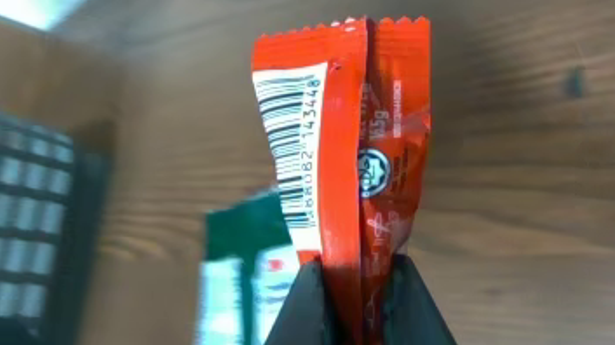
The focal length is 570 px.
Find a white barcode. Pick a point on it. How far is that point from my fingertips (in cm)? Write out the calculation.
Where the fingertips would meet: pixel (345, 309), depth ~ 9.5 cm
White barcode: pixel (288, 87), depth ~ 10.0 cm
Forward = object depth - fingertip depth = 10.0 - 9.5 = 0.5 cm
Right of the fingertips ~ -1.0 cm
Down from the fingertips ~ -3.7 cm
Distance = sqrt(forward**2 + right**2 + down**2) = sqrt(0.5**2 + (-1.0)**2 + (-3.7)**2) = 3.9 cm
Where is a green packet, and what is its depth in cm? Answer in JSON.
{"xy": [250, 267], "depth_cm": 37.1}
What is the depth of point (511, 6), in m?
0.304
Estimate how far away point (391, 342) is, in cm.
7.0
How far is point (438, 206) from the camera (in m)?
0.298
